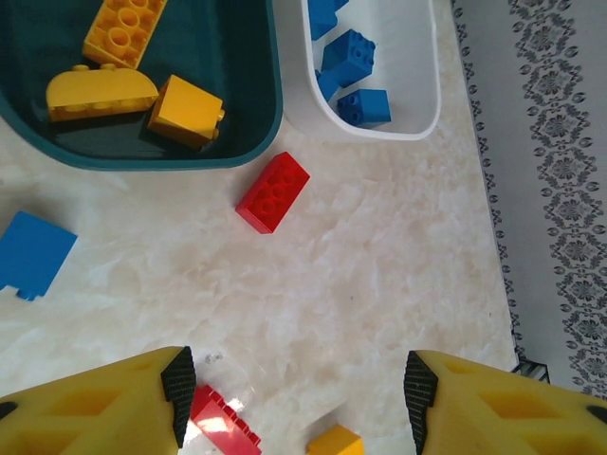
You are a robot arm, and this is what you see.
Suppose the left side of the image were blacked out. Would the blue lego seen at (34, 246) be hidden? yes
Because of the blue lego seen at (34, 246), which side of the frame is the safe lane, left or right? right
